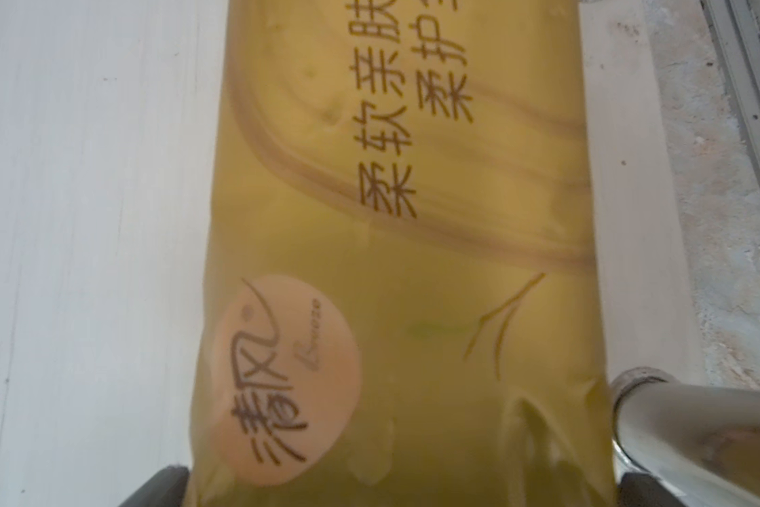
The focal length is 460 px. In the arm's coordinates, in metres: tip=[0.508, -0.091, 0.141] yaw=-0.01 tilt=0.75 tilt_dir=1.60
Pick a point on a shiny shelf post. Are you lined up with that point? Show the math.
Shiny shelf post: pixel (756, 448)
Going straight down, the gripper lands at: (410, 447)
Gap right in the picture ≈ 0.072 m
Gap up in the picture ≈ 0.009 m
Picture right, in the arm's axes = (cos(yaw), sin(yaw)) = (cos(-0.01), sin(-0.01)) = (1.000, -0.010)
Picture up, in the arm's axes = (-sin(yaw), cos(yaw)) = (0.010, 1.000)
Move = gap right × picture right + gap up × picture up = 0.072 × (1.000, -0.010) + 0.009 × (0.010, 1.000) = (0.072, 0.008) m
Target = tip + move = (0.508, -0.091) + (0.072, 0.008) = (0.580, -0.083) m
Length of the move = √(0.072² + 0.008²) = 0.072 m
Lined up (within 0.02 m)? 0.072 ≥ 0.02, so no
